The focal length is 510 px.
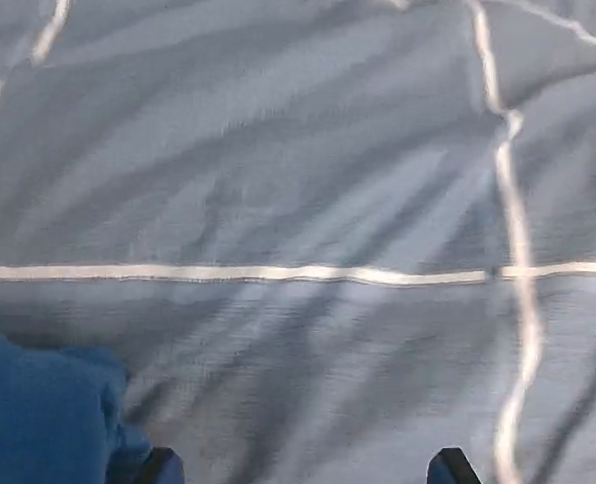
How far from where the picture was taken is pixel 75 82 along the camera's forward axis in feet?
0.940

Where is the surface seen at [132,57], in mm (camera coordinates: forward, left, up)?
(302, 106, 122)

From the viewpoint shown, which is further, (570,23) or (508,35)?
(570,23)

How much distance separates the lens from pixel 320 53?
1.032 ft

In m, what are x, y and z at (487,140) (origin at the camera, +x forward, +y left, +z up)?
(0.280, -0.110, 0.062)

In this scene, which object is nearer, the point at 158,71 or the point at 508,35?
the point at 158,71

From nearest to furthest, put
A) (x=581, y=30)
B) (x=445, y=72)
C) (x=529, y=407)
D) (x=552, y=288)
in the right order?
(x=529, y=407)
(x=552, y=288)
(x=445, y=72)
(x=581, y=30)

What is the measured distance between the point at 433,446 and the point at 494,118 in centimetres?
20.3

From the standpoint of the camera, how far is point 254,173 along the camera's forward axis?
0.252 metres

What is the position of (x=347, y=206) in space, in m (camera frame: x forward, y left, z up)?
(0.245, -0.024, 0.017)

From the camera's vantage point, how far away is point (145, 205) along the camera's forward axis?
0.775 feet

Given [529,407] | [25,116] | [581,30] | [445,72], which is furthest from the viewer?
[581,30]

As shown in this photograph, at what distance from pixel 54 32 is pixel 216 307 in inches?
10.16

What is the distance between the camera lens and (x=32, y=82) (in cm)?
28.6

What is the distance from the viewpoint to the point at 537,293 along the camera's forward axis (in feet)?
0.744

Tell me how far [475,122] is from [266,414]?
0.688 ft

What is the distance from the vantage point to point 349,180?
0.831ft

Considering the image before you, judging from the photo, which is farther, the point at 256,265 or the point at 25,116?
the point at 25,116

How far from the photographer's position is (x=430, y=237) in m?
0.244

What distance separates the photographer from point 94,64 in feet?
0.977

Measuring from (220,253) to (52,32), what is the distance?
0.239 meters

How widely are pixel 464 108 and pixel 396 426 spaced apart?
0.200 meters

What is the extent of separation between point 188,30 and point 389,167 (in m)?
0.174
